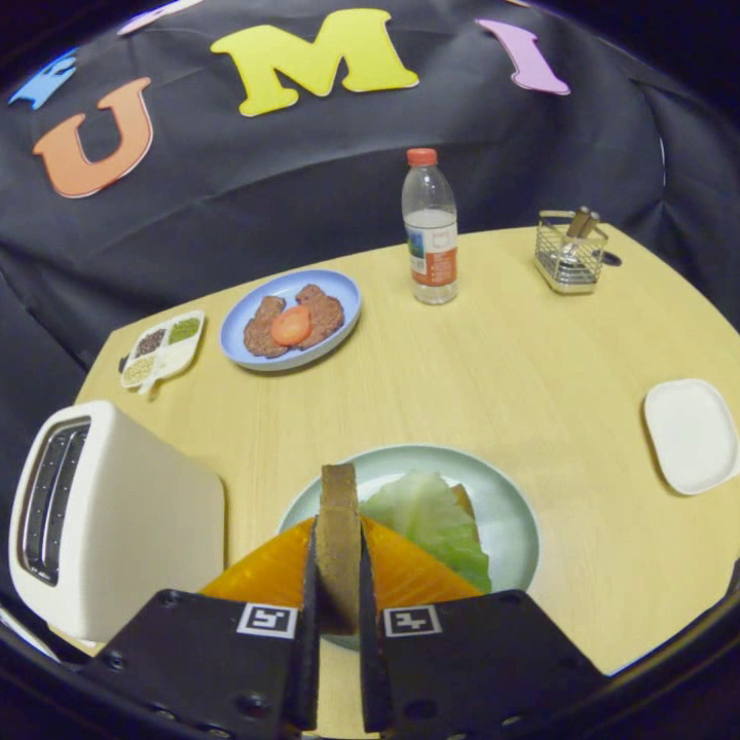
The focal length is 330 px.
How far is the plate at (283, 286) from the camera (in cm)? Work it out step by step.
Real span ~ 21.0 cm
Edge pixels: (221, 344), (361, 297)
Span in pixels = sqrt((361 - 221)**2 + (344 - 297)**2) = 148 px
Distance from the camera = focal length * real span / span in pixels = 330 * 21.0 / 148 = 46.8 cm
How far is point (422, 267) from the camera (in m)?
0.388
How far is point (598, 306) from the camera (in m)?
0.366
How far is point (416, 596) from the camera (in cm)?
7.4
